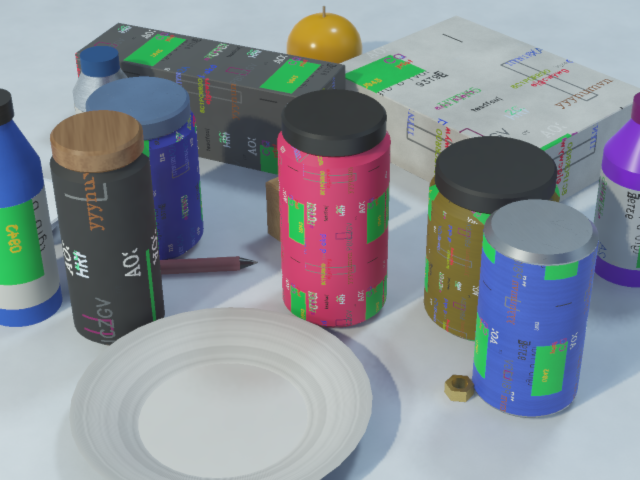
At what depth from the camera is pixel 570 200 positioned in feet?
3.154

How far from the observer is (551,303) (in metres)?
0.700

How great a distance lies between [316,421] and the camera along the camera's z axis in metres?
0.743

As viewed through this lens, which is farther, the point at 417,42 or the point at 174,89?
the point at 417,42

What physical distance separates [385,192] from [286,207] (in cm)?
6.4

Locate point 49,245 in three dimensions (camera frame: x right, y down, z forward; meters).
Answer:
(-0.181, 0.004, 0.822)

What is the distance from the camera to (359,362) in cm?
76.9

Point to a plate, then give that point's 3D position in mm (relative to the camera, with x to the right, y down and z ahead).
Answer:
(221, 400), at (-61, 100, 764)

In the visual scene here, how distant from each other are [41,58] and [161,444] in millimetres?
568

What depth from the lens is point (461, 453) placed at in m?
0.729

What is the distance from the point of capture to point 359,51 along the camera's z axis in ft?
3.625

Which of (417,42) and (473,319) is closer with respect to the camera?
(473,319)

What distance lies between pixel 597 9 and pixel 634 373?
0.586 m

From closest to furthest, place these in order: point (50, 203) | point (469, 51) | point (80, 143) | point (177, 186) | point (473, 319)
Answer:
point (80, 143), point (473, 319), point (177, 186), point (50, 203), point (469, 51)

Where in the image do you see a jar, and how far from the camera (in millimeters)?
(107, 223), 755 millimeters

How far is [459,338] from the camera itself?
819 mm

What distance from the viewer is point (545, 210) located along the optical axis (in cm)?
72.3

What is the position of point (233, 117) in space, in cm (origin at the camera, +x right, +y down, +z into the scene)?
(-6.9, -9.8, 98.5)

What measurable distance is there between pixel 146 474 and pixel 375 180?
22.8 cm
